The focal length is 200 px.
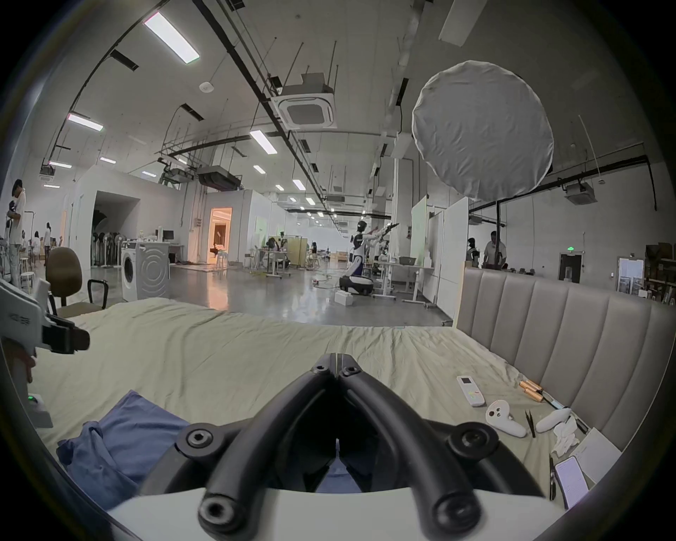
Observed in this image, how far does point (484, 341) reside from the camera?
2.306 ft

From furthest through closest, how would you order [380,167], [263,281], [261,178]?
[261,178] → [380,167] → [263,281]

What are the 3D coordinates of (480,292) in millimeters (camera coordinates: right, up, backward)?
(664, -102, -780)

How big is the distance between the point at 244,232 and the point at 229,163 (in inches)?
108.04

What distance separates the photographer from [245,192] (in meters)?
6.551

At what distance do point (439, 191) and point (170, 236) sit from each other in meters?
9.650

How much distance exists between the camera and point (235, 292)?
11.285 feet

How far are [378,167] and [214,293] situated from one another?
21.171 feet

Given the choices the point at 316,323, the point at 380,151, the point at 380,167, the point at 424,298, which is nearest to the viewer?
the point at 316,323

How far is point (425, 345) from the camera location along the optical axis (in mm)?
774

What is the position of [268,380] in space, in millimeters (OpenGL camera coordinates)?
(-195, -306, -484)

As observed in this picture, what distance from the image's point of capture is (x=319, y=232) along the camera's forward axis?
7183mm

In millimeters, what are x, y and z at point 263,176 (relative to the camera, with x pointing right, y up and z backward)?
(-3044, 3799, -7148)

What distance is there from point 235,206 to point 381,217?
5382mm

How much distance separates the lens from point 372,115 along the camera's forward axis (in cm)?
452.2

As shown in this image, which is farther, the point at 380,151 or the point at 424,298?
the point at 380,151

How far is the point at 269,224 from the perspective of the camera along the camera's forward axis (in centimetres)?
737.9

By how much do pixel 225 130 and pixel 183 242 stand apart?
4152 millimetres

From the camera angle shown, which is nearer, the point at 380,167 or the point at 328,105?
the point at 328,105

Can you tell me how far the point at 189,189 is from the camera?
5739 mm

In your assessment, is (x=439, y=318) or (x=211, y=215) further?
(x=211, y=215)

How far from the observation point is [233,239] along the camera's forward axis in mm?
6618

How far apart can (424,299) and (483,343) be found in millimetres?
3361
